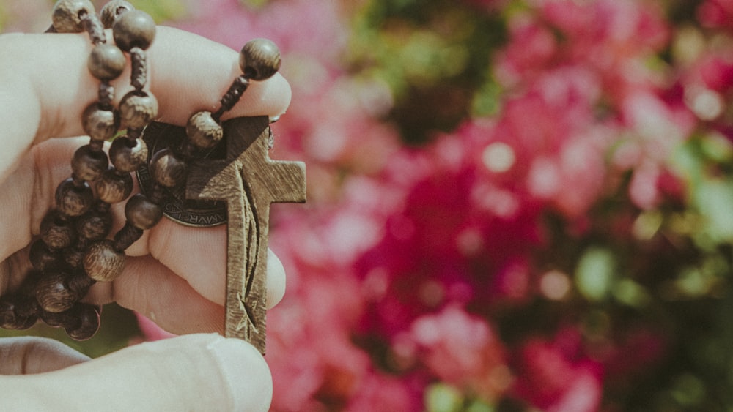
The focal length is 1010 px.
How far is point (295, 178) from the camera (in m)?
0.20
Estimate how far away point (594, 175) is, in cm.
24.3
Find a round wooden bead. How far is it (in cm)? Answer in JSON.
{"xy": [103, 261], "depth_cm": 19.5}
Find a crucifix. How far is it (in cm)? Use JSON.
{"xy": [247, 215], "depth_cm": 19.6}
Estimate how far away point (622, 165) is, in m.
0.24
